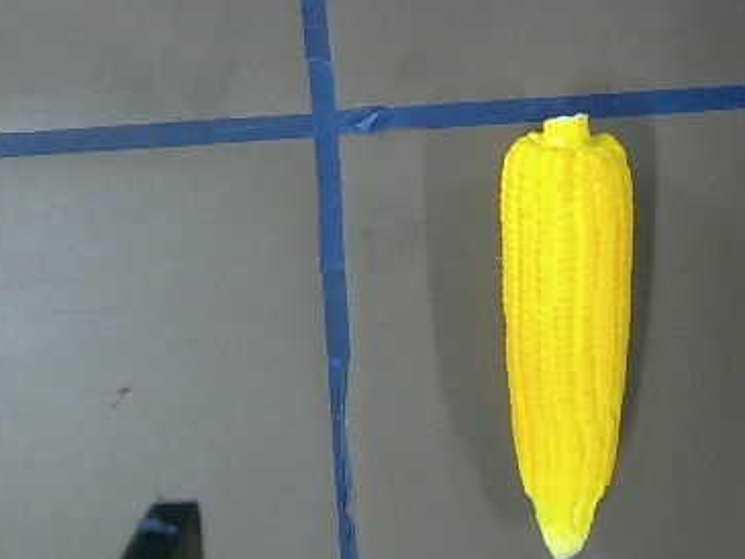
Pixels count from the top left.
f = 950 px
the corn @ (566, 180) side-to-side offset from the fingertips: 42 millimetres right.
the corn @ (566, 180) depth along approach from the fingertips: 194 millimetres.
